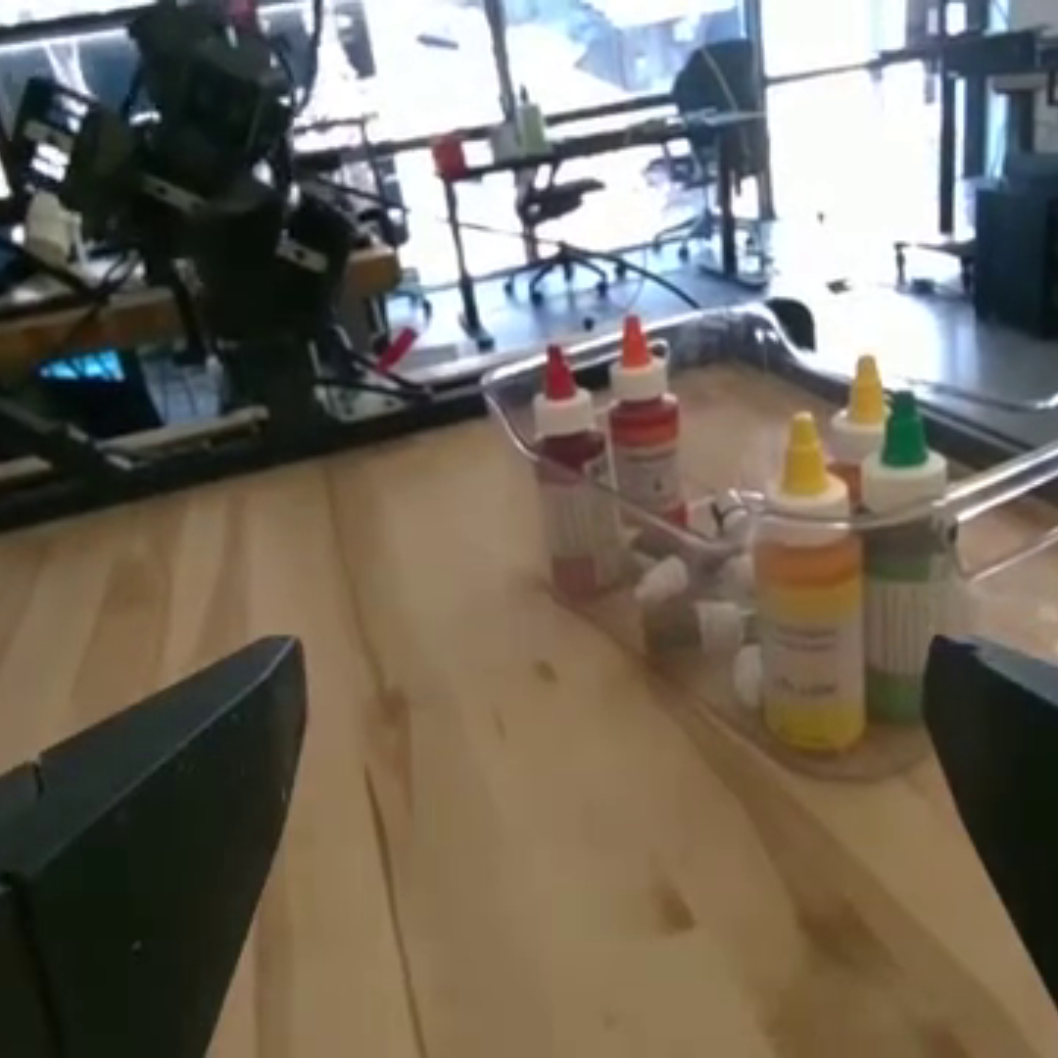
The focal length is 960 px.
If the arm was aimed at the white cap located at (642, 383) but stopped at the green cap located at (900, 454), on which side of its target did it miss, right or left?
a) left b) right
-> b
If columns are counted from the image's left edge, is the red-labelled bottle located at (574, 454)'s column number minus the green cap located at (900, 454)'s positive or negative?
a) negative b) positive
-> a
